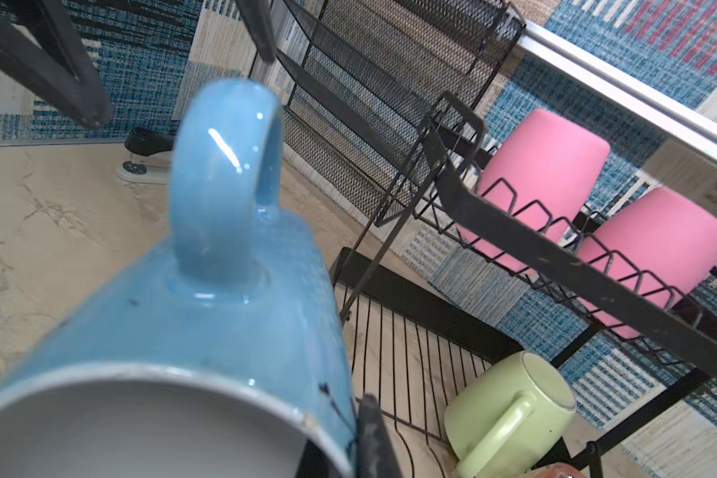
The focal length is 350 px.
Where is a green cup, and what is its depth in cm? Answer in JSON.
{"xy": [510, 415], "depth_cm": 30.9}
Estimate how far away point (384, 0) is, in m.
0.600
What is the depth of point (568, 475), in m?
0.270
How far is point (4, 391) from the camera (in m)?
0.063
